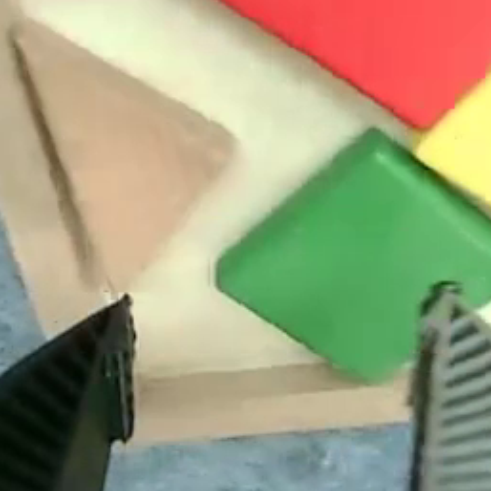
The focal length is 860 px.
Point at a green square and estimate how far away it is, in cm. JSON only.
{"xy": [342, 262], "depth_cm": 13.6}
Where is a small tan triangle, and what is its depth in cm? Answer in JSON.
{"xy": [138, 153], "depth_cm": 13.1}
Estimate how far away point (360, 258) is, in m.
0.135
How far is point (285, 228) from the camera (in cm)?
13.4
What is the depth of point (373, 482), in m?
0.181
